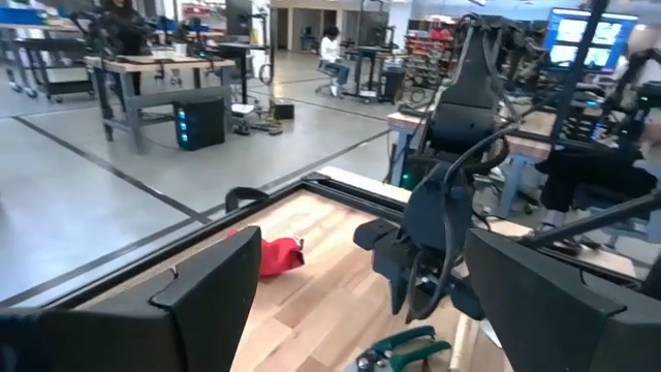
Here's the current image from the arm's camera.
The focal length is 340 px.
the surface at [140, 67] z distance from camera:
3.13 m
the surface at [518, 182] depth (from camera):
1.73 m
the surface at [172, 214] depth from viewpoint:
2.63 m
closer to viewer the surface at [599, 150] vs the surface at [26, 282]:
the surface at [599, 150]
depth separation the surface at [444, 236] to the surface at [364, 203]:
0.54 m
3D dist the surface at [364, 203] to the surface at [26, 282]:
2.11 m
